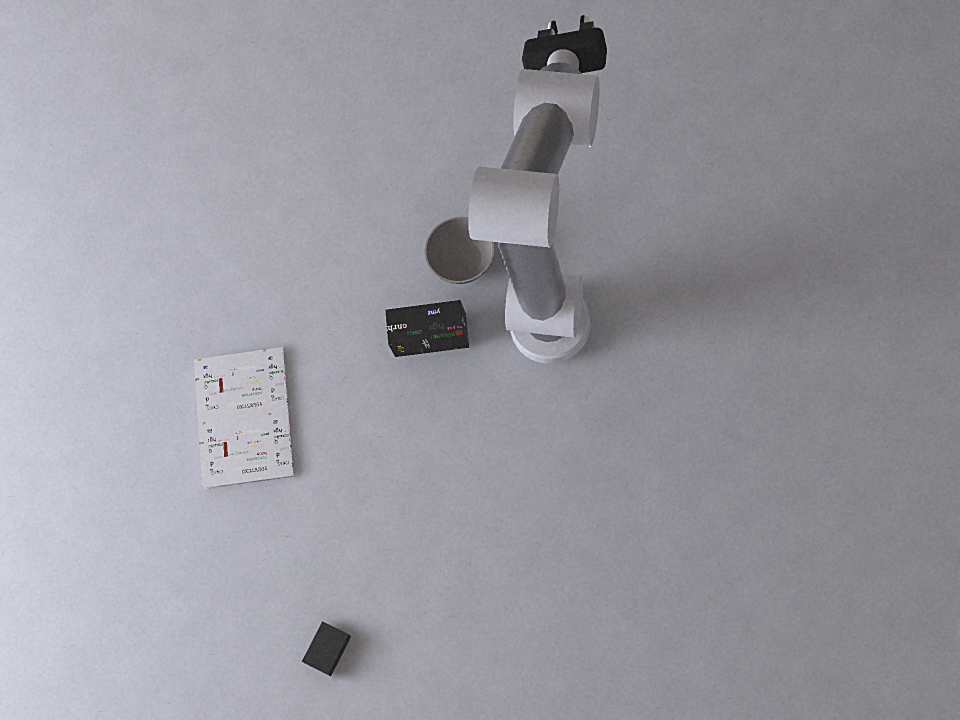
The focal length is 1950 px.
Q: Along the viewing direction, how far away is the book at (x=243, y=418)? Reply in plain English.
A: That's 3.29 m.
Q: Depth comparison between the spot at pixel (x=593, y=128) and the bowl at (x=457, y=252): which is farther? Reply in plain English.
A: That would be the bowl at (x=457, y=252).
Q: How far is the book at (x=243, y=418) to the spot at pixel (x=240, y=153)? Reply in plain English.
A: The distance is about 0.49 m.
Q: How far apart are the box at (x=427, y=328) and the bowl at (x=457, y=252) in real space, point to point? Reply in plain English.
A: That's roughly 0.18 m.
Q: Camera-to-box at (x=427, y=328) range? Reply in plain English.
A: Somewhere near 3.23 m.
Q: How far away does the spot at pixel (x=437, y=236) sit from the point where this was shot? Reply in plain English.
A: Somewhere near 3.32 m.
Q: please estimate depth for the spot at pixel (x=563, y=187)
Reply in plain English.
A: About 3.35 m from the camera.
